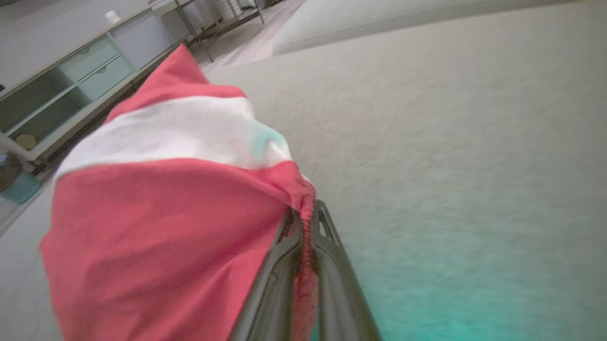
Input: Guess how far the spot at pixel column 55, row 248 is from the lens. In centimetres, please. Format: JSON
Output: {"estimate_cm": 10.4}
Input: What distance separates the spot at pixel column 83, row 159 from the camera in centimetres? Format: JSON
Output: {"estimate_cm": 10.5}
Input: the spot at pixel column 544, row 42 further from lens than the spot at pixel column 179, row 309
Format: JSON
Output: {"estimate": true}
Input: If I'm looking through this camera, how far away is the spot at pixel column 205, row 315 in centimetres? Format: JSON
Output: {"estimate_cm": 9.3}
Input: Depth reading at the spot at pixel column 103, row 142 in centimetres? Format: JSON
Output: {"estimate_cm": 10.9}
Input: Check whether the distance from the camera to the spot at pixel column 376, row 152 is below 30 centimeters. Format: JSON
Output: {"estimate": true}
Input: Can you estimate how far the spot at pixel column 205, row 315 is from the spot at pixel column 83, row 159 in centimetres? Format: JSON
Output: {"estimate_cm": 9.1}
